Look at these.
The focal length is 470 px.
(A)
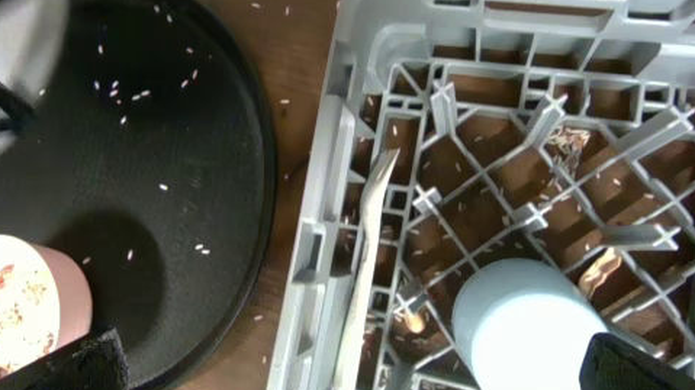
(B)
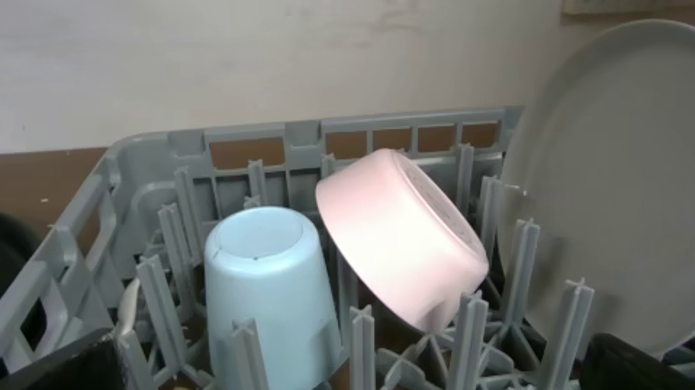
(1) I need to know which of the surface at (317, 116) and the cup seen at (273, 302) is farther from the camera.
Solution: surface at (317, 116)
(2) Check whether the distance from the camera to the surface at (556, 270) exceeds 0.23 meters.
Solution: Yes.
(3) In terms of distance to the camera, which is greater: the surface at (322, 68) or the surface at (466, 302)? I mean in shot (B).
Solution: surface at (322, 68)
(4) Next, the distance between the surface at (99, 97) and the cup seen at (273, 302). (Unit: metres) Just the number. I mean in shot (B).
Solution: 0.482
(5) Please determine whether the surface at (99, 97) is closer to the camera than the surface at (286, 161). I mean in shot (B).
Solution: No.
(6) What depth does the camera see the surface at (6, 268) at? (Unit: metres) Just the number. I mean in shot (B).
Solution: 0.390
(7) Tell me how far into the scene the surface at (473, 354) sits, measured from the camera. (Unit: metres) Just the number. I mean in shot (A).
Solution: 0.208
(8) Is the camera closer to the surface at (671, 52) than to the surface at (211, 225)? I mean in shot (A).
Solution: Yes.
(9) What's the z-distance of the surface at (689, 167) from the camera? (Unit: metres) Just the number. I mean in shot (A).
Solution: 0.282
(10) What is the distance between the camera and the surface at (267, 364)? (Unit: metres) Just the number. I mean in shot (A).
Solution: 0.337
